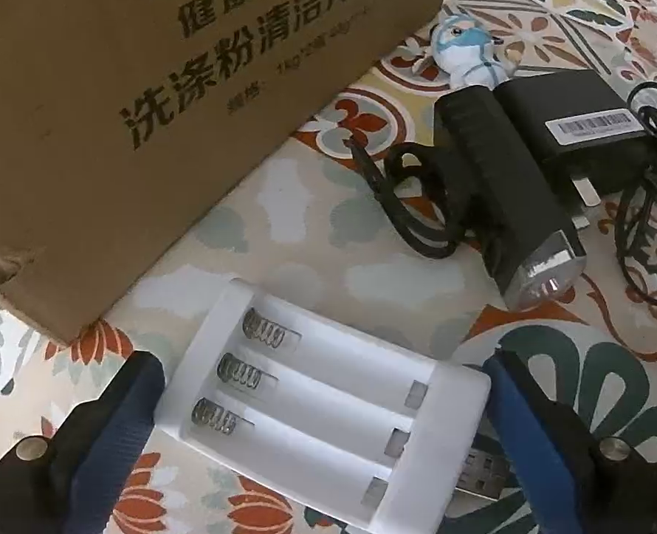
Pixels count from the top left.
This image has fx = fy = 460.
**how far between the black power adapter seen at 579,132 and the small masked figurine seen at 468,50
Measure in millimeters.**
60mm.

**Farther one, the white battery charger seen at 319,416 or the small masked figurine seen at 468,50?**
The small masked figurine.

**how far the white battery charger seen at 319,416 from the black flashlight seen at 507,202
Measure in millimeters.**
76mm.

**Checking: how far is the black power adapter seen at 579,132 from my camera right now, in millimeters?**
125mm.

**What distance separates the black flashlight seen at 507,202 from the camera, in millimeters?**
118mm.

